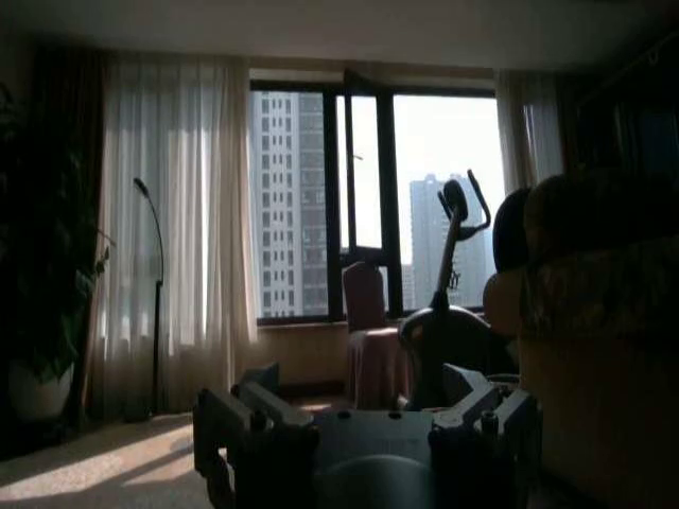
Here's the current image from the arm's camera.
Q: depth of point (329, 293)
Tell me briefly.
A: I'd estimate 3.38m.
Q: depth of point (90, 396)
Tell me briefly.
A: I'd estimate 2.77m.
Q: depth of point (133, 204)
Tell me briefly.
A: I'd estimate 3.01m.
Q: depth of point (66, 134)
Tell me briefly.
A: I'd estimate 2.32m.
